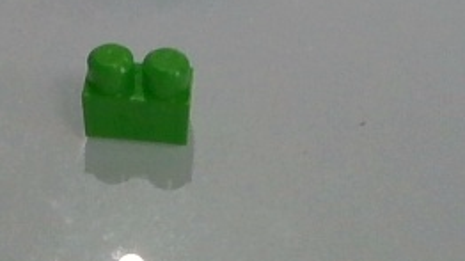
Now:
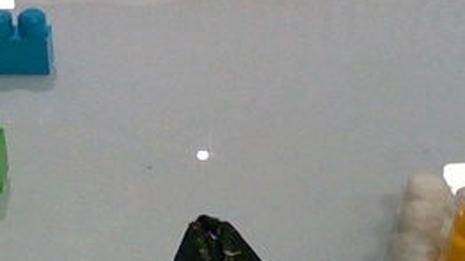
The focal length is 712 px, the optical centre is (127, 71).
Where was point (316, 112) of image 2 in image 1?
out of view
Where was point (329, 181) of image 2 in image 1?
out of view
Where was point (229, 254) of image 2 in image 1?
on the gripper
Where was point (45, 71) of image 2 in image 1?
out of view
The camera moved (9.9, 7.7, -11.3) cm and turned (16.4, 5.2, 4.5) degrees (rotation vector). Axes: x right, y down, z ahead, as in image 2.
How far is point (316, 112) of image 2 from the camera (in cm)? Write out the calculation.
Same point in image 1: out of view, so can't triangulate
Estimated depth ≈ 62.6 cm
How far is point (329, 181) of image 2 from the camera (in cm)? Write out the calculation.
Same point in image 1: out of view, so can't triangulate
Estimated depth ≈ 53.8 cm
